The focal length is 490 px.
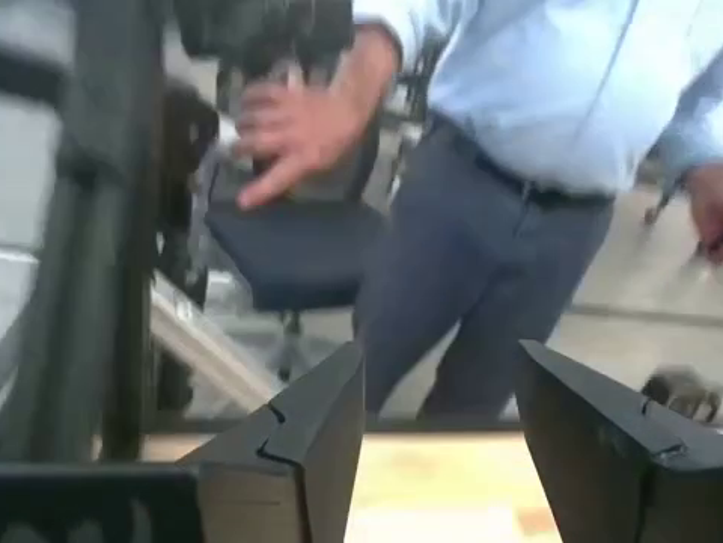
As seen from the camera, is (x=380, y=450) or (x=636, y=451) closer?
(x=636, y=451)

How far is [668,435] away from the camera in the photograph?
0.06 m

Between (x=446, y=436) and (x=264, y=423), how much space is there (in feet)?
1.13

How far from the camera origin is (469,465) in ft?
1.18

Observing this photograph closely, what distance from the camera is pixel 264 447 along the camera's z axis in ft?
0.20

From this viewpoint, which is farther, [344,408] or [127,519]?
[344,408]

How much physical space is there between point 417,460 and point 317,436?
31.6cm

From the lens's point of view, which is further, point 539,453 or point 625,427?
point 539,453

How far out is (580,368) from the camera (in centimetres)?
8.6

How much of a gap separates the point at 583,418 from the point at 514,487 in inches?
12.32

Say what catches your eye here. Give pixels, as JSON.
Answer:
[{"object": "person", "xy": [543, 168]}]

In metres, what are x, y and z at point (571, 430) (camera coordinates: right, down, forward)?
(0.034, 0.026, 0.077)

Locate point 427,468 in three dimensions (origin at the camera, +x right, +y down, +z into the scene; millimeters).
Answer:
(47, 141, 348)

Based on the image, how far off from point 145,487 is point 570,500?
0.07 meters

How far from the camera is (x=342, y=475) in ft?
0.27

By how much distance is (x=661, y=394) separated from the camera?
1.822ft

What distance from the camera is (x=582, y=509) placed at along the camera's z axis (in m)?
0.07

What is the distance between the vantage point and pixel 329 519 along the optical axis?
0.07 m
